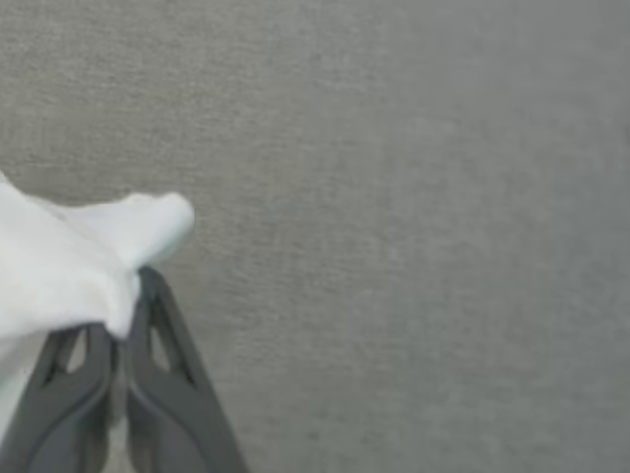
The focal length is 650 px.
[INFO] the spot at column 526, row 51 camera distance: 30.4 cm.
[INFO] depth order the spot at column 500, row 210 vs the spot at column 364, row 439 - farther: The spot at column 500, row 210.
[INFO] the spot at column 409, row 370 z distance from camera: 23.1 cm.
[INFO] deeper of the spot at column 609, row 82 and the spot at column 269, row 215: The spot at column 609, row 82.
